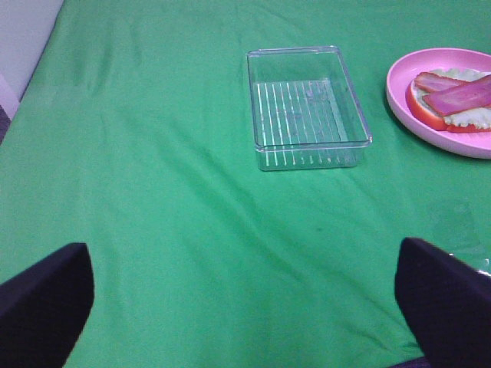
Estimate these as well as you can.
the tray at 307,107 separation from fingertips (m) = 0.437
